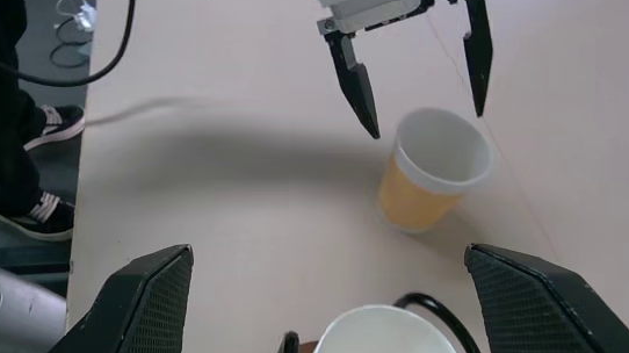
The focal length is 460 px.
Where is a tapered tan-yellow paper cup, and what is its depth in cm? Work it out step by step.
Position in the image: (442, 158)
Endpoints: (382, 210), (469, 123)
Size in pixels = sqrt((469 - 382)^2 + (210 - 123)^2) = 123 px
Actual size ≈ 9.6 cm
Depth = focal length * actual size / size in pixels = 460 * 9.6 / 123 = 35.9 cm
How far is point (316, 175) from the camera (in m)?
0.409
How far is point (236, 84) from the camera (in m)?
0.461
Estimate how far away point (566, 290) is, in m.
0.074
